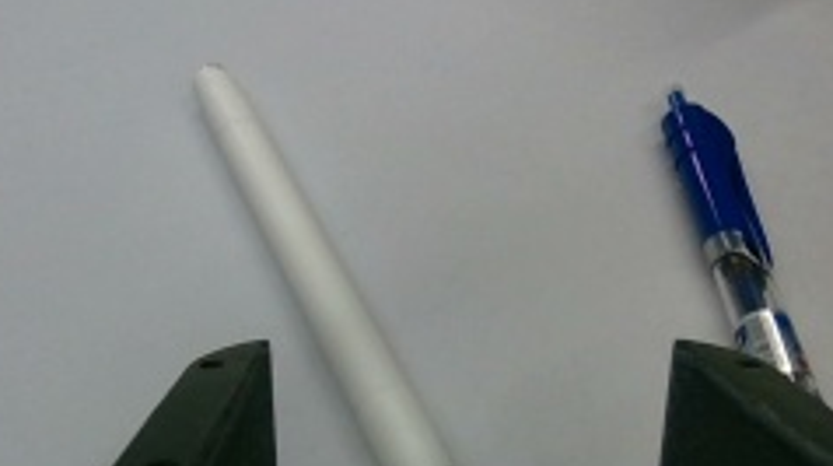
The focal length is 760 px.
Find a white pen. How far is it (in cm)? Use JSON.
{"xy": [400, 436], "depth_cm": 15.4}
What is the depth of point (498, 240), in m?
0.19
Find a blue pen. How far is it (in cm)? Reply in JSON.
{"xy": [701, 141], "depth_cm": 18.8}
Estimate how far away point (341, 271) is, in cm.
18.2
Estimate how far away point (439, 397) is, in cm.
16.5
